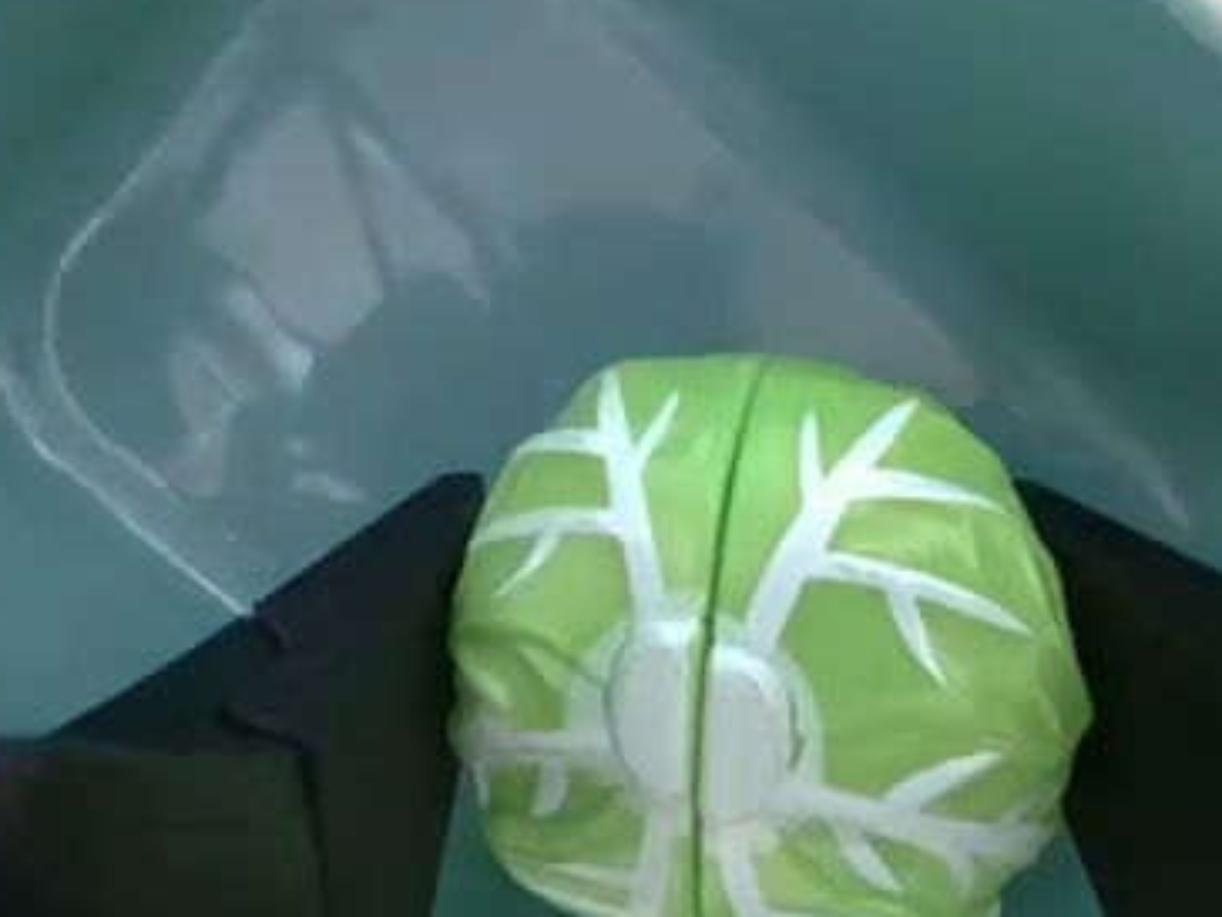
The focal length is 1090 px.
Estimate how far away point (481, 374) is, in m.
0.123
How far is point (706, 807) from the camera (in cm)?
7.5
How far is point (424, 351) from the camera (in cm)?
12.3
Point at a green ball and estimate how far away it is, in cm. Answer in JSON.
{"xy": [773, 707], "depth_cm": 7.5}
